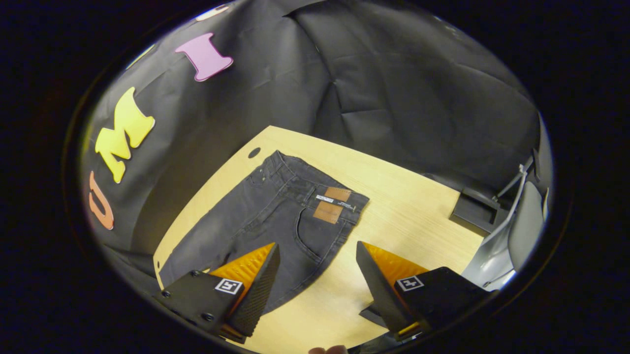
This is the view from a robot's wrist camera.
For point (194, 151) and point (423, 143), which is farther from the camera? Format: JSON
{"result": "point (423, 143)"}

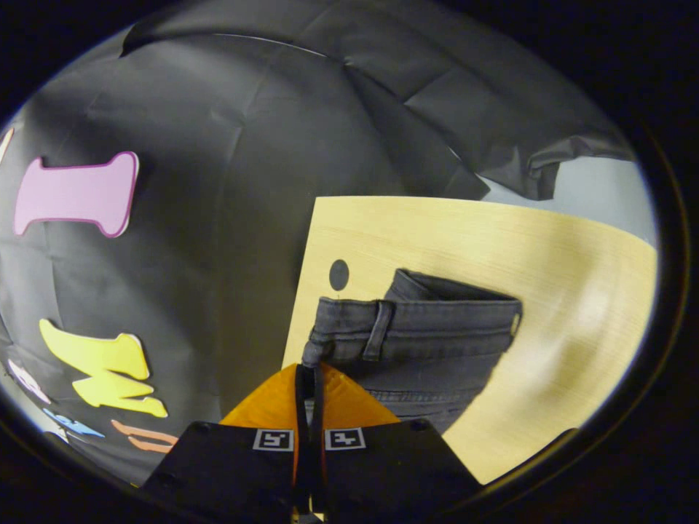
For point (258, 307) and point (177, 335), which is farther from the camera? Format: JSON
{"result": "point (258, 307)"}

